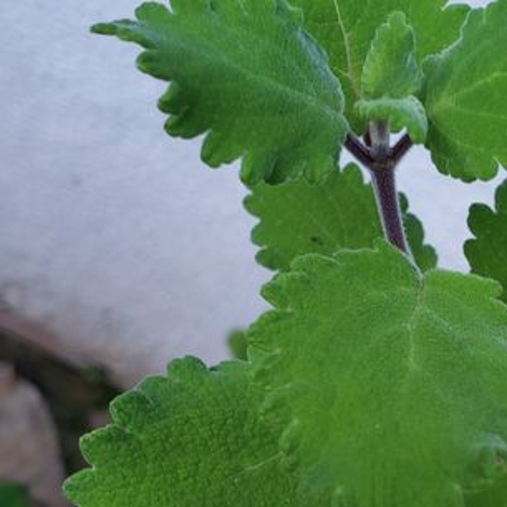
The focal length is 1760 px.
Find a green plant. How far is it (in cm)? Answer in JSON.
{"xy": [365, 300], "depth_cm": 38.0}
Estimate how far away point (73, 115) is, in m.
0.708
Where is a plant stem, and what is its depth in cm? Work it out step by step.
Position in the image: (388, 204)
Endpoints: (378, 159), (408, 257)
Span in the image = sqrt((408 - 378)^2 + (257 - 159)^2) = 102 px
Real span ≈ 2.4 cm
Distance from the camera = focal length * real span / span in the image = 1760 * 2.4 / 102 = 41.4 cm
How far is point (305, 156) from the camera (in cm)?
37.6
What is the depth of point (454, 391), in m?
0.370
